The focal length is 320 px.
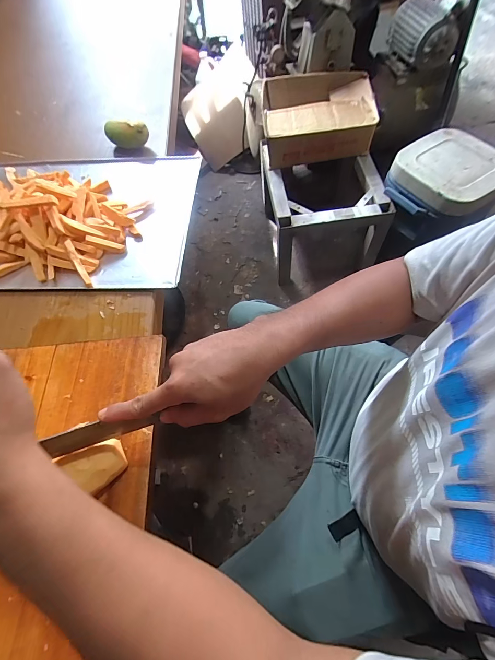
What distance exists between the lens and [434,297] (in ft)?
1.195

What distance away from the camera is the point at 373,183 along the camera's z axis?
1.212 metres

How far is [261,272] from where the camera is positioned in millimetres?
1490

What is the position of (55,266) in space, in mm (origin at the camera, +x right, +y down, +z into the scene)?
(-318, -106, 533)

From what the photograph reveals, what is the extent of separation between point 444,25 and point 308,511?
74.48 inches

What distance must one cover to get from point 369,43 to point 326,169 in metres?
0.546

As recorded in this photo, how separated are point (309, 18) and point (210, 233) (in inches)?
38.65

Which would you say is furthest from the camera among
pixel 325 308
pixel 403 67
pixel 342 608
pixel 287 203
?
pixel 403 67

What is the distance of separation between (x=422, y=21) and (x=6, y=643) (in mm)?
2231

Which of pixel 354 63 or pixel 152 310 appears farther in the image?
pixel 354 63

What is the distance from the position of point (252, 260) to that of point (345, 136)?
61.5 cm

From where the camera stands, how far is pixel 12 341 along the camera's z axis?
0.487 m

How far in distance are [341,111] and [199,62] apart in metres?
1.620

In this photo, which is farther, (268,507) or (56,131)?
(268,507)

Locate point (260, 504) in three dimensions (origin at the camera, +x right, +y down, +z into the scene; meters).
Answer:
(0.042, 0.568, 1.047)

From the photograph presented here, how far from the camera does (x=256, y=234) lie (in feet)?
5.298

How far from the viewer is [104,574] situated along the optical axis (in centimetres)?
19.9

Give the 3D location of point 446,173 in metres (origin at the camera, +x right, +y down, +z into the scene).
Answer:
(0.667, -0.523, 1.079)

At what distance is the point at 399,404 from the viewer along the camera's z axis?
1.218 feet

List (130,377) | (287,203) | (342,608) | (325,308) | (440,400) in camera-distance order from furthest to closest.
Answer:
(287,203), (342,608), (130,377), (325,308), (440,400)

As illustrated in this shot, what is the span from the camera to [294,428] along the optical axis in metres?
1.138

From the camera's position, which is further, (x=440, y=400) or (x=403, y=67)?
(x=403, y=67)

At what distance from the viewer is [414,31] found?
4.781 feet
